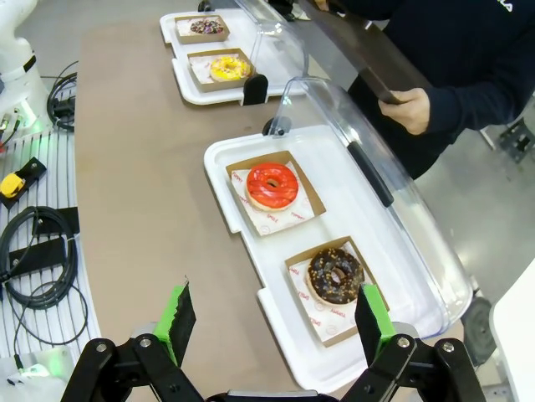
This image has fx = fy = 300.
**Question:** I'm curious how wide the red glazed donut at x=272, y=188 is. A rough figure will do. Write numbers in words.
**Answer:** nine centimetres

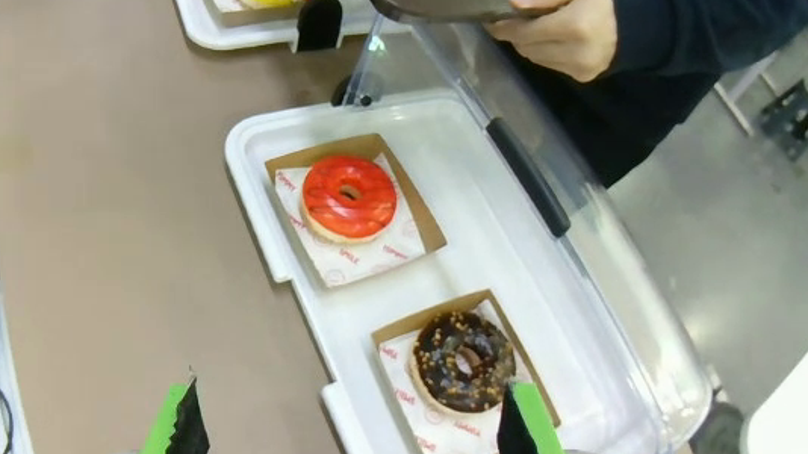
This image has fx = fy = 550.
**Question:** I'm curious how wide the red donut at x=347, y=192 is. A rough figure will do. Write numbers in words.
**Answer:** nine centimetres

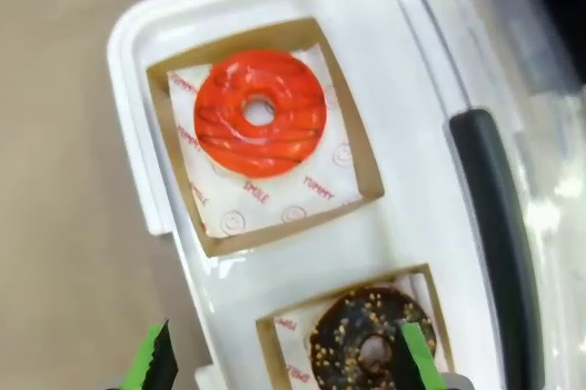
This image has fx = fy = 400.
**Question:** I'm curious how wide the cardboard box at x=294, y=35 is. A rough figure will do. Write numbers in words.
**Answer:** fourteen centimetres

